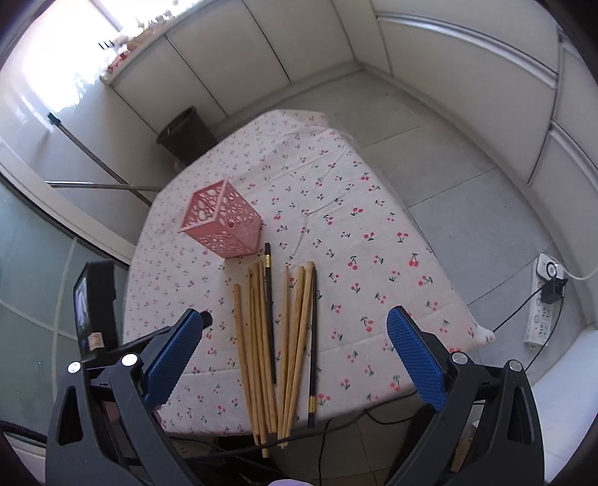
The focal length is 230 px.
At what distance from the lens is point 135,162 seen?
2.772 ft

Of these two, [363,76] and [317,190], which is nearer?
[317,190]

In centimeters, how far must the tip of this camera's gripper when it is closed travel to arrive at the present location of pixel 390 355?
15.5

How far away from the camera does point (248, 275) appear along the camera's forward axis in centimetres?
33.6

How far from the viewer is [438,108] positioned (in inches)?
24.88

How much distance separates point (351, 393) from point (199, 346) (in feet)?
0.774

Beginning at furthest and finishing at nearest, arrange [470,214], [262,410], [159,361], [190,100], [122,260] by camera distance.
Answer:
1. [190,100]
2. [122,260]
3. [470,214]
4. [262,410]
5. [159,361]

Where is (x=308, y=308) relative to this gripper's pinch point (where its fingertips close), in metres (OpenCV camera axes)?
(0.016, 0.039, 0.147)

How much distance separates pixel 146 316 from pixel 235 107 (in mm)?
1162

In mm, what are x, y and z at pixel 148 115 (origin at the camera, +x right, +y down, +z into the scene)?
(-826, -741, 947)

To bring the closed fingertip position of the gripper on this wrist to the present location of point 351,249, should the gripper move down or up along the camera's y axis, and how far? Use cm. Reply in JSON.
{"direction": "up", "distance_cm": 3.3}

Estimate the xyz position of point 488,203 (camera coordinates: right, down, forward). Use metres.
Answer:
(0.534, -0.120, 0.459)

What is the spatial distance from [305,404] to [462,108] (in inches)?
32.63

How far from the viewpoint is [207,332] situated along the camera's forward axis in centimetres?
32.3

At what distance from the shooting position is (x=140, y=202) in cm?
82.1

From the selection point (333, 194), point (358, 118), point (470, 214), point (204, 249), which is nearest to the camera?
point (333, 194)

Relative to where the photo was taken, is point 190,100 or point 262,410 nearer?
point 262,410

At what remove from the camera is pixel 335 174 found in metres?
0.362

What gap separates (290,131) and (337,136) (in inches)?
4.38

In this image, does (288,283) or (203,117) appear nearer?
(288,283)

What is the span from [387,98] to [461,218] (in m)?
0.674

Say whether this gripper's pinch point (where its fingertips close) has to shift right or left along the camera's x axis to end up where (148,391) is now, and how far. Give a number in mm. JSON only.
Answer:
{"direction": "left", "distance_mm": 51}

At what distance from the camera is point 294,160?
420 millimetres

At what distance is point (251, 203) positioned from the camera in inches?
16.23

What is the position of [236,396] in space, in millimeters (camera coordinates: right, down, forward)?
(-80, 202, 257)

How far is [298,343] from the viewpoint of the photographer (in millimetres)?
257

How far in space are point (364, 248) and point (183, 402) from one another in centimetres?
36.7
